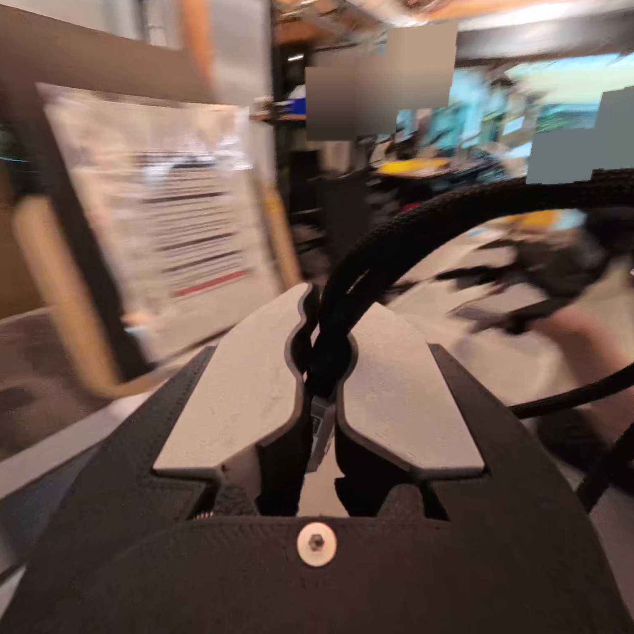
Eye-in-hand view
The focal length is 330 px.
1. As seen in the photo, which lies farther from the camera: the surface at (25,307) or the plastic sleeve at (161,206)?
The surface at (25,307) is further away.
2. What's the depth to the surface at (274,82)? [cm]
Looks like 183.8 cm.
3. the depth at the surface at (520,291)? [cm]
About 33.6 cm.
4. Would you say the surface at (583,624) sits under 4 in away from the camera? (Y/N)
Y
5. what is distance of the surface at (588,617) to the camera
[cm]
About 4.5 cm from the camera.
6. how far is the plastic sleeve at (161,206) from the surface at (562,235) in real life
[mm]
467 mm or so.
